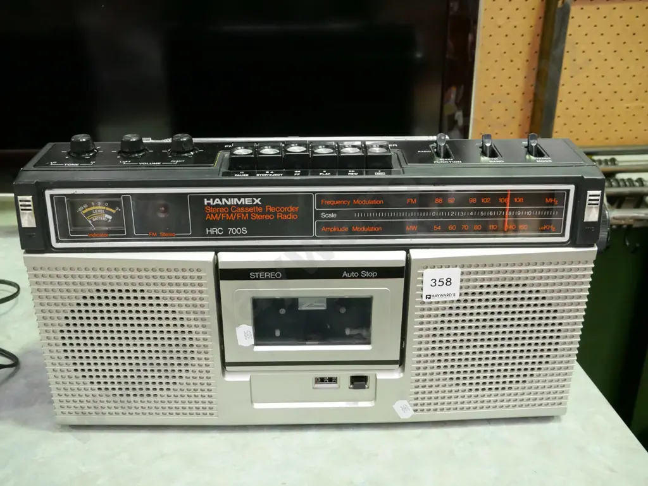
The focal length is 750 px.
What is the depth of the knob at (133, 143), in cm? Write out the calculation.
Edge pixels: (120, 145), (144, 145)
Physical size ≈ 1.7 cm
Apparent size = 144 − 120 = 24 px
Depth = focal length × physical size ÷ apparent size = 750 × 1.7 ÷ 24 = 53.1 cm
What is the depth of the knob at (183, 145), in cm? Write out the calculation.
Edge pixels: (170, 143), (194, 143)
Physical size ≈ 1.7 cm
Apparent size = 194 − 170 = 24 px
Depth = focal length × physical size ÷ apparent size = 750 × 1.7 ÷ 24 = 53.1 cm
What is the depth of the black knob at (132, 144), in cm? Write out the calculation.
Edge pixels: (119, 148), (145, 148)
Physical size ≈ 1.8 cm
Apparent size = 145 − 119 = 26 px
Depth = focal length × physical size ÷ apparent size = 750 × 1.8 ÷ 26 = 51.9 cm
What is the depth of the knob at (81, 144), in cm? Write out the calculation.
Edge pixels: (68, 150), (96, 150)
Physical size ≈ 2.0 cm
Apparent size = 96 − 68 = 28 px
Depth = focal length × physical size ÷ apparent size = 750 × 2.0 ÷ 28 = 53.6 cm
